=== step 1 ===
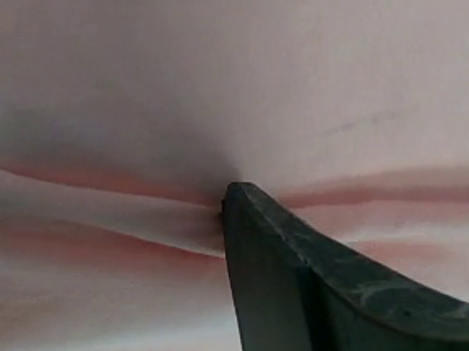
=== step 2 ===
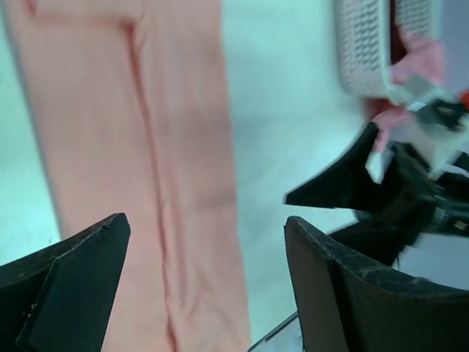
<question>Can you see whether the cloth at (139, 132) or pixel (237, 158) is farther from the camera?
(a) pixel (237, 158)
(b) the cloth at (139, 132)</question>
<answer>a</answer>
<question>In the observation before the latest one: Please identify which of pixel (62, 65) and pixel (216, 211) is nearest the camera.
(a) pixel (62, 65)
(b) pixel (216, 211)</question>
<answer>a</answer>
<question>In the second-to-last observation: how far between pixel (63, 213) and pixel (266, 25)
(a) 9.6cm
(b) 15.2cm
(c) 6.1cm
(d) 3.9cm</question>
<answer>c</answer>
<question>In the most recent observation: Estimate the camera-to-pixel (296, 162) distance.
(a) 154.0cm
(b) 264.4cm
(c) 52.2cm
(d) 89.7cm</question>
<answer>c</answer>
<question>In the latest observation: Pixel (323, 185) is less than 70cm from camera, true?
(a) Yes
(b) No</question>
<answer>a</answer>
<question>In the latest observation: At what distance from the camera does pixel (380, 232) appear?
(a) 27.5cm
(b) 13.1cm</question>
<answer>a</answer>
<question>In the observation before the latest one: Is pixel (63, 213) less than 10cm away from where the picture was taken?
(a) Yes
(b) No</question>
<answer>b</answer>
